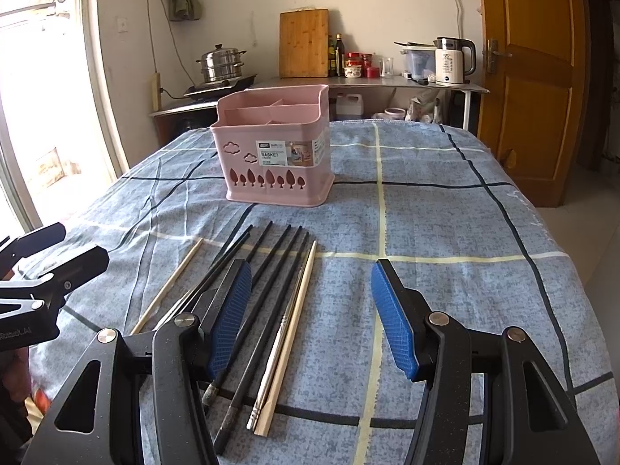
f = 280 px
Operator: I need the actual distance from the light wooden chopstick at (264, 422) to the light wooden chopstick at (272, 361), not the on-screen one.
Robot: My estimate is 0.050m.
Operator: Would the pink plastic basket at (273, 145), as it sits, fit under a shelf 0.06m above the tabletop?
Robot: no
